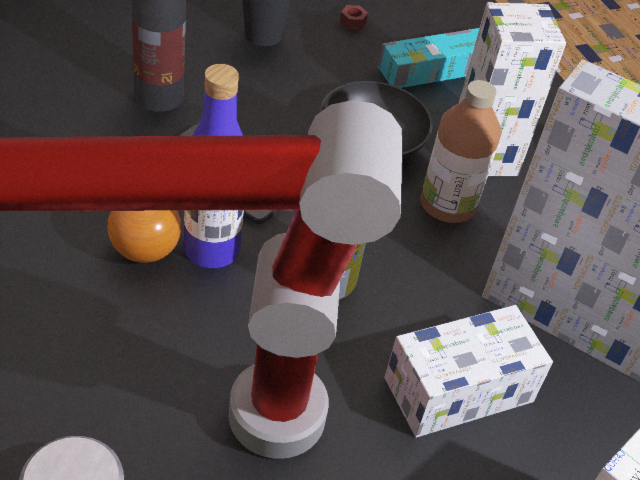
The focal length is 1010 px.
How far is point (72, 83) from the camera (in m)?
1.222
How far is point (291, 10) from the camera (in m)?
1.378
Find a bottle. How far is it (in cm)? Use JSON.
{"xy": [462, 156], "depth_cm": 106.4}
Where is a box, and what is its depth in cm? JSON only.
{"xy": [427, 58], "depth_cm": 127.4}
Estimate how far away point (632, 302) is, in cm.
95.7
